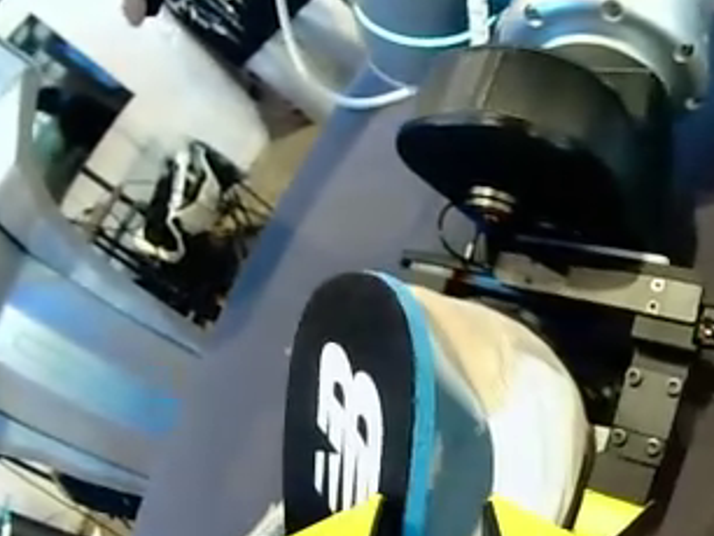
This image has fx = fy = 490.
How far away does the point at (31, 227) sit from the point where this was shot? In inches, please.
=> About 23.4 in
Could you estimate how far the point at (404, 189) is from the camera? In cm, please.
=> About 37.6 cm
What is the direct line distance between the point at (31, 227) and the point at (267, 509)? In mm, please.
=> About 560 mm
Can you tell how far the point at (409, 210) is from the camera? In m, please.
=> About 0.357 m
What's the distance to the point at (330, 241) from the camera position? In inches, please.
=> About 16.1 in
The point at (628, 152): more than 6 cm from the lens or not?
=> Yes
